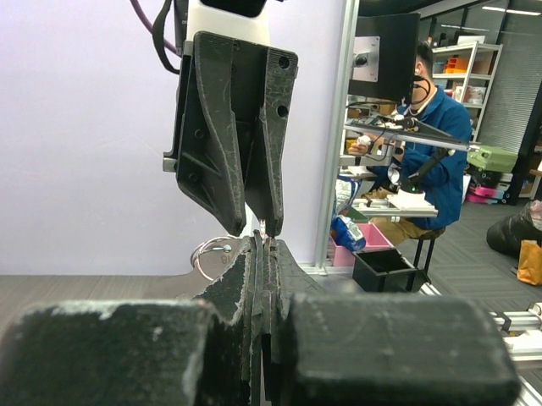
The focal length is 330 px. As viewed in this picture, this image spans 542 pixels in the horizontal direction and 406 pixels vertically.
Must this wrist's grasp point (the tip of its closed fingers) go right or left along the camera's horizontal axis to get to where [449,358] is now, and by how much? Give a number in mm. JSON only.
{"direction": "right", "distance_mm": 20}

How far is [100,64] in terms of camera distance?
0.739 m

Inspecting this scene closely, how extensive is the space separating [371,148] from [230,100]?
2.938 feet

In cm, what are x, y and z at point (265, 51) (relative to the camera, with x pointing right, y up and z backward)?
(-0.4, 9.8, -21.1)

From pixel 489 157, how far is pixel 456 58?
4.975ft

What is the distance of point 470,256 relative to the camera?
2.888 metres

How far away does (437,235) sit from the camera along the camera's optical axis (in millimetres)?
1605

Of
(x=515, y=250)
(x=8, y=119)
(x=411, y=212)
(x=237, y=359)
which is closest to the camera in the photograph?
(x=237, y=359)

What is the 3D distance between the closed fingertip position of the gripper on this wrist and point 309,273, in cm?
81.9

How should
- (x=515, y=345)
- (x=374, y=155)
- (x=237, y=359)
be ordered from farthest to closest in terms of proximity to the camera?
1. (x=374, y=155)
2. (x=515, y=345)
3. (x=237, y=359)

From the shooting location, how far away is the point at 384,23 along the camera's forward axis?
840 mm

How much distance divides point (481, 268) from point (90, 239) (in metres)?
2.890

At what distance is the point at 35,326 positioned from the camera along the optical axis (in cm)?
3.3

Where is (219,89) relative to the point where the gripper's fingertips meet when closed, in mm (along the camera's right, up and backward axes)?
(-27, 86, -46)

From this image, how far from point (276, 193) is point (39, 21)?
80.8 centimetres

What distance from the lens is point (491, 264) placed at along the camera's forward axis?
2.776 metres

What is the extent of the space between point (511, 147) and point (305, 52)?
4583mm

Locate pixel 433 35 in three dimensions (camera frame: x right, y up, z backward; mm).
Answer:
(2412, 2525, -4913)

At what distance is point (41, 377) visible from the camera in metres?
0.030

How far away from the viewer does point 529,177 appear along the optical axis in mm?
4173

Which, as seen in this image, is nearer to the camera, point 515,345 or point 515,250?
point 515,345

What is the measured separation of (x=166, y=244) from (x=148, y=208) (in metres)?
0.109

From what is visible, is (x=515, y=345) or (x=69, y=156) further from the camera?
(x=69, y=156)

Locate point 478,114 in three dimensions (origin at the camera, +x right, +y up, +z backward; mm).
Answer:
(2865, 1248, -4551)

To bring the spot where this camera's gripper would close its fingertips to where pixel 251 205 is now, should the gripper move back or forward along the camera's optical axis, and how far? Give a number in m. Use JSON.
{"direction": "forward", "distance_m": 0.058}

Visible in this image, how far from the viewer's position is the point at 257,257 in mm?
126

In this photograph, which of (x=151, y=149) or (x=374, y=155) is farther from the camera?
(x=374, y=155)
